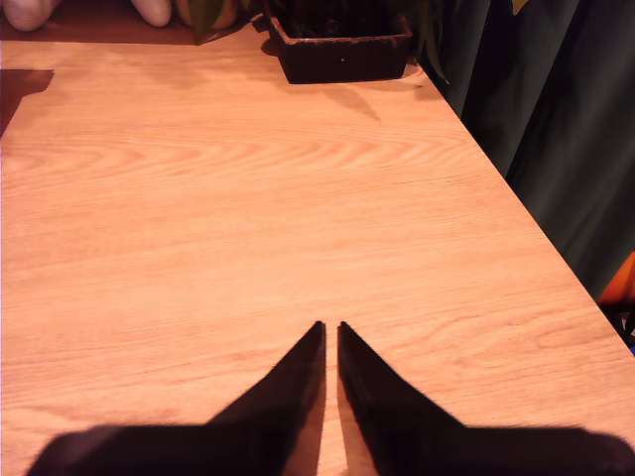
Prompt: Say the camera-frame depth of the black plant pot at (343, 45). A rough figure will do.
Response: 40 cm.

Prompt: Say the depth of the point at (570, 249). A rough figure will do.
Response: 75 cm.

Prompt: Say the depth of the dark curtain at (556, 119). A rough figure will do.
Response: 66 cm.

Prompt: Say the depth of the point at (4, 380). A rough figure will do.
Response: 21 cm.

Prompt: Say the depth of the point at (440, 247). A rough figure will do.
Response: 29 cm.

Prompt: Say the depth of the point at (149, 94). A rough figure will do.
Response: 39 cm.

